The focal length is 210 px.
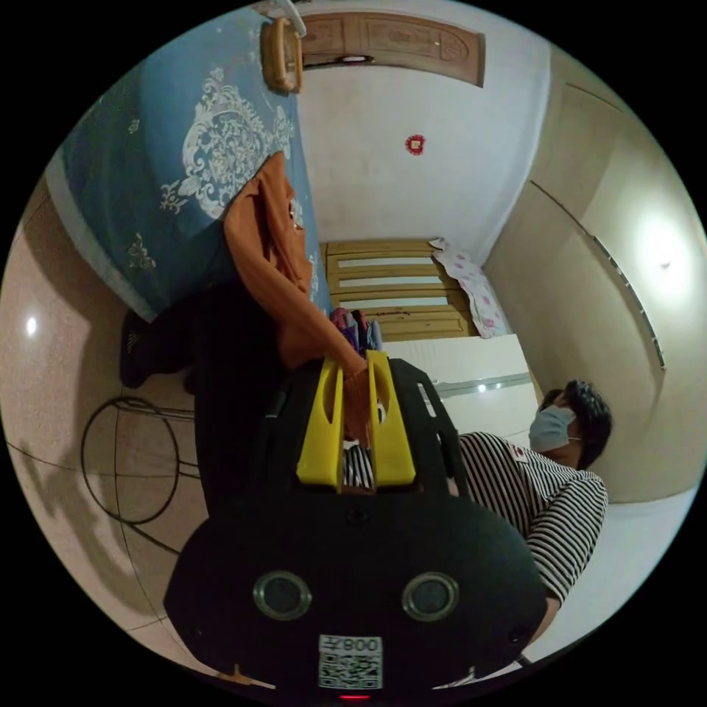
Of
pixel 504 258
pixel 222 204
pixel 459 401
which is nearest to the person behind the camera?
pixel 222 204

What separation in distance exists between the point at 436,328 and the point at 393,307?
651 mm

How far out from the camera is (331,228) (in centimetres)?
315.1

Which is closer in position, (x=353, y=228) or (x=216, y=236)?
(x=216, y=236)

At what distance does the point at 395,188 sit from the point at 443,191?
0.795 metres

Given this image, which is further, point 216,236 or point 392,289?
point 392,289

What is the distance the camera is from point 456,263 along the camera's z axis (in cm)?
299.9

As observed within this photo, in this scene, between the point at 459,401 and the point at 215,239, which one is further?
the point at 459,401

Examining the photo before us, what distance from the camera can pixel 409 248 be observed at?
326.9 centimetres

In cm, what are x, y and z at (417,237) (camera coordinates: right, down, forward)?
(112.4, -227.5, 334.6)

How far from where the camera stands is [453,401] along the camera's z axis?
2156mm

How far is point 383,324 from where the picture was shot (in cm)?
266.7

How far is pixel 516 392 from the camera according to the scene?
2126 millimetres

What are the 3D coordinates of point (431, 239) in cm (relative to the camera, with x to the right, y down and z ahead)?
(141.7, -226.6, 335.4)

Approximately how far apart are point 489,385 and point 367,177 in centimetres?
329.7

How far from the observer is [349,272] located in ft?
10.191

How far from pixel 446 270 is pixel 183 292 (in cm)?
341.7

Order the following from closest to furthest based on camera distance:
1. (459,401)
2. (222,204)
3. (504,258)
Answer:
(222,204), (459,401), (504,258)

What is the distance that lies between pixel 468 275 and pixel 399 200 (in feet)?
5.330

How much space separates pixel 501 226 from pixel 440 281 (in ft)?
6.520

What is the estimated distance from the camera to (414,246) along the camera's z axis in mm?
3286

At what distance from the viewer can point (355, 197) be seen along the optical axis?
260.1cm

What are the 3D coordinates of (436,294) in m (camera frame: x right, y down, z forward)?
(1.192, -0.977, 2.869)
